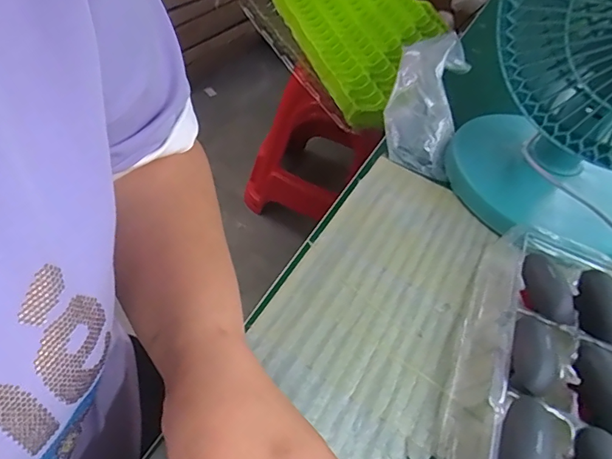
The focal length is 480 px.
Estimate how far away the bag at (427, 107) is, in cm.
53.2
